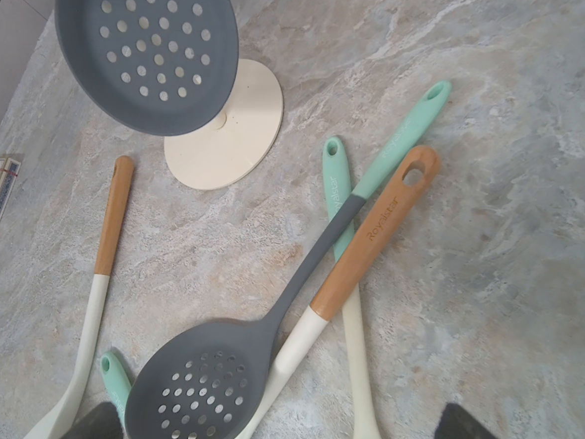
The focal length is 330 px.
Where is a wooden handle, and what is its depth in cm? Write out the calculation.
Position in the image: (398, 199)
Edges: (319, 315), (432, 148)
Size in pixels = sqrt((432 - 319)^2 + (315 - 148)^2) = 202 px
Physical size: about 12.7 cm
Distance = focal length * physical size / size in pixels = 330 * 12.7 / 202 = 20.7 cm
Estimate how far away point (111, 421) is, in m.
0.085
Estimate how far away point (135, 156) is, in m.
0.400
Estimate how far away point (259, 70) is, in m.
0.352
